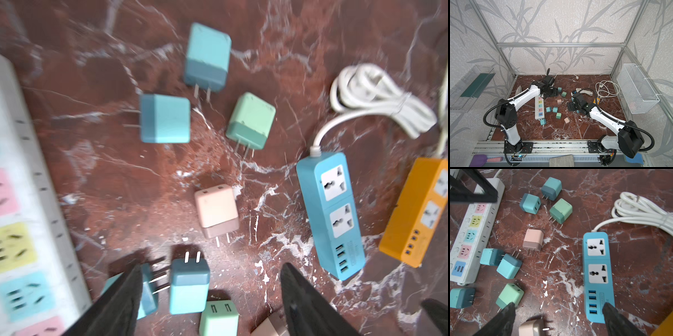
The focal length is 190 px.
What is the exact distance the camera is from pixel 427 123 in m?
0.290

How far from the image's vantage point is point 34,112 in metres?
0.160

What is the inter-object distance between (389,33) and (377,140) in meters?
0.143

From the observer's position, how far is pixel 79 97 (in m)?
0.170

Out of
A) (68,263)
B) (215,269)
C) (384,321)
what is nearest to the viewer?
(68,263)

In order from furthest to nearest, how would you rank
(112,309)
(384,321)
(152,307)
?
1. (384,321)
2. (152,307)
3. (112,309)

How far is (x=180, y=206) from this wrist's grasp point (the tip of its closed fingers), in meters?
0.127

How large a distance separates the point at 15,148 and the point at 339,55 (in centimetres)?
36.4

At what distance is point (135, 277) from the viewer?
85mm

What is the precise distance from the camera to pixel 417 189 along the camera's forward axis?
318mm

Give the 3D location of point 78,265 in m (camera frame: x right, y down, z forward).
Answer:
(-0.148, 0.092, 0.181)

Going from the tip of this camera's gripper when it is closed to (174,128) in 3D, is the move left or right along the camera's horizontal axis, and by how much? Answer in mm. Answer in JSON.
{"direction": "left", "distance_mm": 41}

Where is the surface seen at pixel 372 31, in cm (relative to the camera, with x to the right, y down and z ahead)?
(20.7, -18.0, 27.9)

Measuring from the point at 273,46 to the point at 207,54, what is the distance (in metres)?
0.097

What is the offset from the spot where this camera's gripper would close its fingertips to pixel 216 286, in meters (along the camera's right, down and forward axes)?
(-0.004, 0.091, 0.144)

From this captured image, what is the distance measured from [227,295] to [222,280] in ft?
0.075

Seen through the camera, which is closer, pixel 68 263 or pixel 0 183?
pixel 0 183

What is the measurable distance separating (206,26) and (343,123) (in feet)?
0.717

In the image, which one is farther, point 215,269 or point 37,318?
point 215,269

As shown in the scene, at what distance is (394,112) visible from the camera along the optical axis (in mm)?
272

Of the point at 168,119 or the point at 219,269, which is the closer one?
the point at 168,119

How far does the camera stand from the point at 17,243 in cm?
14.2

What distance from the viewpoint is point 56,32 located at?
6.29 inches

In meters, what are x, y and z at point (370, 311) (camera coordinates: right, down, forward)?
(0.246, 0.228, 0.340)

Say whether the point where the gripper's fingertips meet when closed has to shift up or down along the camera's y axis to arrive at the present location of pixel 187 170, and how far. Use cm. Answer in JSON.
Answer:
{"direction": "up", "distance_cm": 4.6}

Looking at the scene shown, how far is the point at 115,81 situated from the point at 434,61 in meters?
0.476

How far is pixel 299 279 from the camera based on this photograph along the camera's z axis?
8.3 cm
